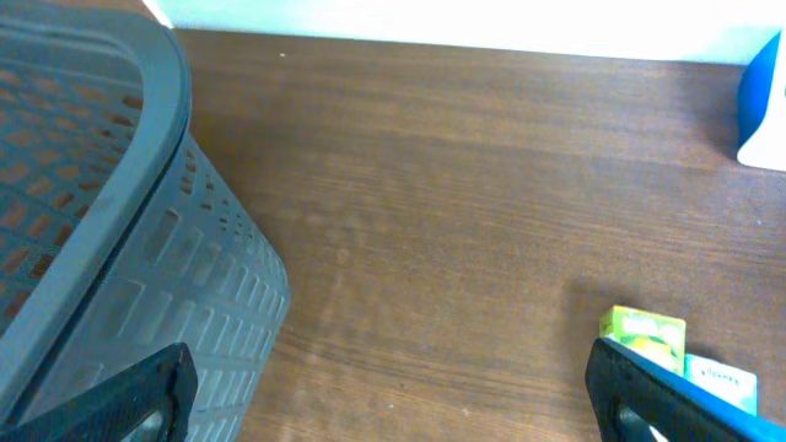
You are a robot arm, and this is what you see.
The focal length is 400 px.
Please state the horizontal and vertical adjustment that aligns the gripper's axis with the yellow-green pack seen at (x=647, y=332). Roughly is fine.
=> Right 8 in / down 6 in
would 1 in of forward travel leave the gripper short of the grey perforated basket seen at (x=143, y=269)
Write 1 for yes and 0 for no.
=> 1
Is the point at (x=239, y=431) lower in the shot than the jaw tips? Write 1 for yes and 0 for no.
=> 1
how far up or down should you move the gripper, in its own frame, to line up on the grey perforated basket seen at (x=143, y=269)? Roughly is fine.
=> Down 1 in
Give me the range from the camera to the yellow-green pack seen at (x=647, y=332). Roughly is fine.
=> Around 13 in
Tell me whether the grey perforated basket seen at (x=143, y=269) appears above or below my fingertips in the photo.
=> Above
